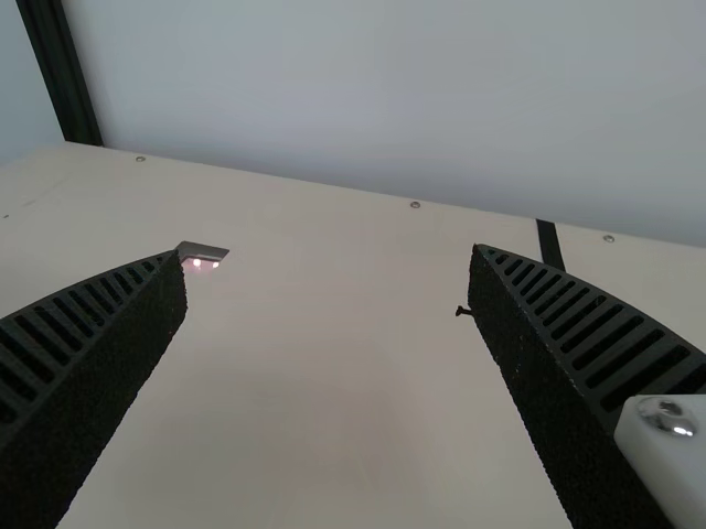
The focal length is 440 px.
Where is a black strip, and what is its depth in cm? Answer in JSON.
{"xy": [55, 66], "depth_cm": 68.2}
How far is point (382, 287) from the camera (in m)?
0.467
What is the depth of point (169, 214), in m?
0.565
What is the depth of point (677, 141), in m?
0.553
